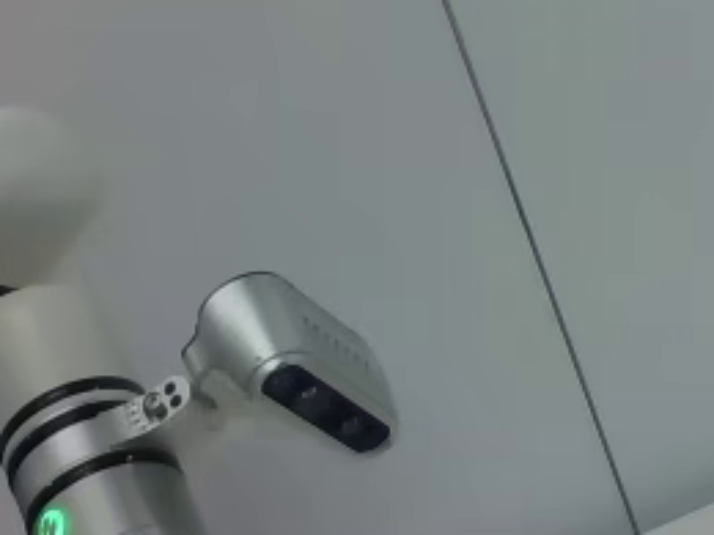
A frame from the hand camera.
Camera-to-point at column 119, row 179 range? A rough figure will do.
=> 0.90 m.
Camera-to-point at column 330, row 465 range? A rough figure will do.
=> 0.93 m.
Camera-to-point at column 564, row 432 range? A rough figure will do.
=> 0.95 m.
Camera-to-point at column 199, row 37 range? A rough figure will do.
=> 0.90 m.
